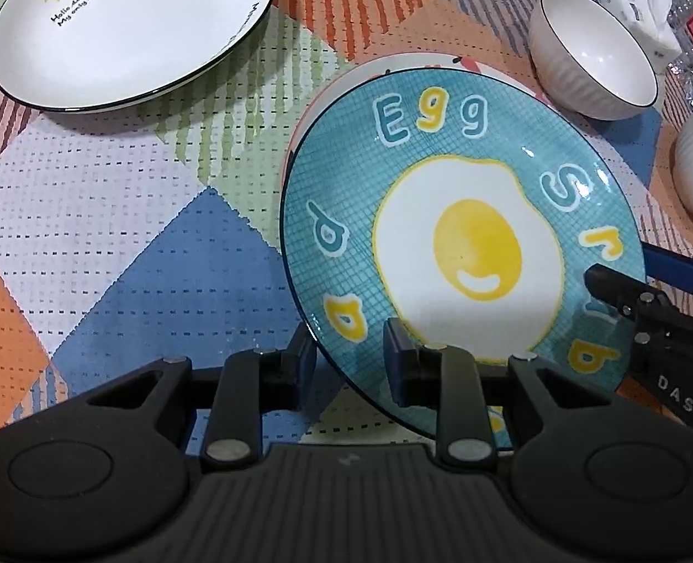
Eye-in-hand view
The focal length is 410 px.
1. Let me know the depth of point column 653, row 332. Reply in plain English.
Point column 653, row 332 appears at a camera distance of 5.6 inches.
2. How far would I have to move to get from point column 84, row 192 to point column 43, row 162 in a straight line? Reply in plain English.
From point column 84, row 192 to point column 43, row 162 it is 1.5 inches.
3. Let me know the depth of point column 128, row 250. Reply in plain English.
The z-distance from the camera to point column 128, row 250 is 7.4 inches.
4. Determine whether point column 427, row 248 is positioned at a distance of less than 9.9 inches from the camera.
yes
